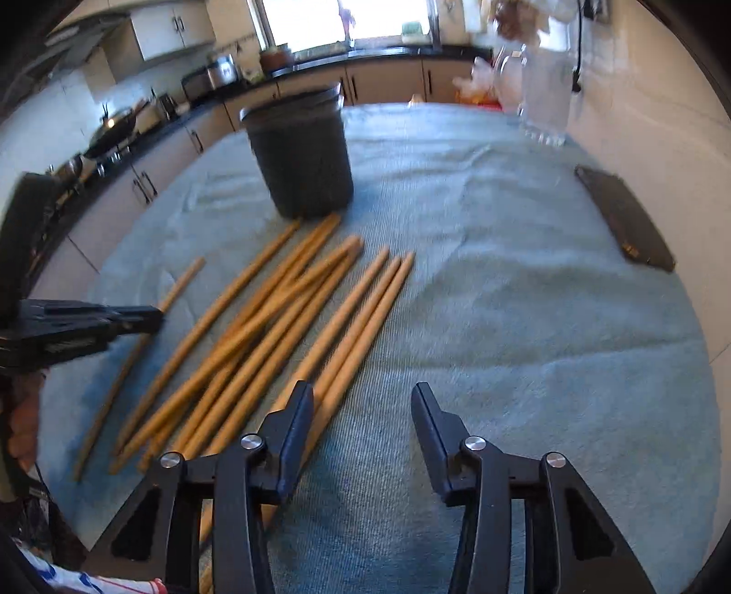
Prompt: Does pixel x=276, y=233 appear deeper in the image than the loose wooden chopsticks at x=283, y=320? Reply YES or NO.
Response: YES

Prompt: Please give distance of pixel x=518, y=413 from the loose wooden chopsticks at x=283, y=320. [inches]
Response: 5.4 inches

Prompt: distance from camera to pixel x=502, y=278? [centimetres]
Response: 16.2 centimetres

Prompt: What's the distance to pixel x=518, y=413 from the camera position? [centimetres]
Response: 11.5 centimetres

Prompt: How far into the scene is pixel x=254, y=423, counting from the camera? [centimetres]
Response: 13.4 centimetres

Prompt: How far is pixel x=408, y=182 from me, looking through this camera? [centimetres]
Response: 23.8 centimetres

